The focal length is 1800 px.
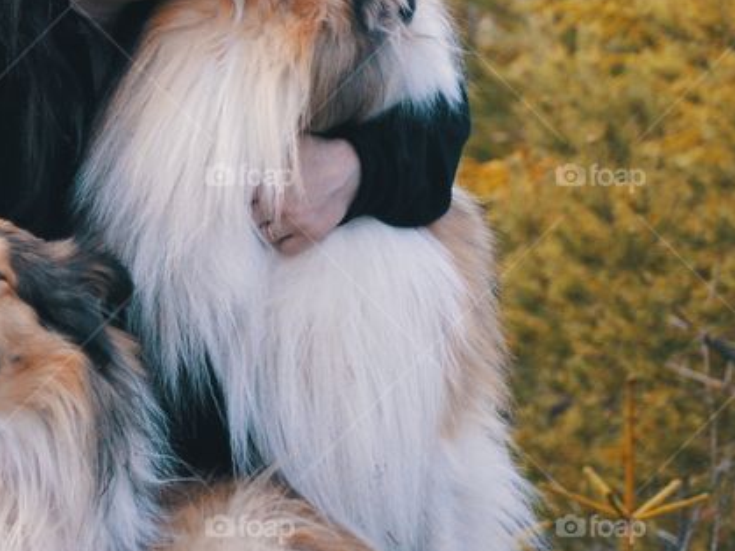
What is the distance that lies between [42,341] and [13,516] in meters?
0.37

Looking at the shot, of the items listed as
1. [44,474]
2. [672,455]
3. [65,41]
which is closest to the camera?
[44,474]

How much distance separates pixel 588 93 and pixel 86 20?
15.4ft

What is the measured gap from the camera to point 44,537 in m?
3.75

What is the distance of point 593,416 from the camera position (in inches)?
330

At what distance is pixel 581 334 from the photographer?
27.7ft

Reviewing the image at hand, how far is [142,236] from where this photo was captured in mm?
4162

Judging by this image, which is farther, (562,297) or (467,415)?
(562,297)

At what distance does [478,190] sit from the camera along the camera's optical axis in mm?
10533

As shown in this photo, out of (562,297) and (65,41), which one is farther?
(562,297)

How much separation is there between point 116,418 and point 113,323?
22cm

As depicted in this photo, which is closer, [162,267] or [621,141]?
[162,267]

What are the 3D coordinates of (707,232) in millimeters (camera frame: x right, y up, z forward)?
(1486, 191, 8043)

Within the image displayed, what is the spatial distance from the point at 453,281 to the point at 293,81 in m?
0.65

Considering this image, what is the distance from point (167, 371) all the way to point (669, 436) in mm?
4224

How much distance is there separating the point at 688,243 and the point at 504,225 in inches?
50.3

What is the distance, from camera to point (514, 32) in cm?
1214

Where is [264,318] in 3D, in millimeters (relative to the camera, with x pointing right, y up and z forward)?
(-242, -101, 4208)

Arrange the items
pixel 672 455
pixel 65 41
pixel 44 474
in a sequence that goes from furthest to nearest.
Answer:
1. pixel 672 455
2. pixel 65 41
3. pixel 44 474

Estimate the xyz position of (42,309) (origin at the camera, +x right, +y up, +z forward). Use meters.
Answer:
(-0.68, -0.07, 3.73)

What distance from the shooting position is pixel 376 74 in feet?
14.4

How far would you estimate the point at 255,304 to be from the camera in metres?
4.19

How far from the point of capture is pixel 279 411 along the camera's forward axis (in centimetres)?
419
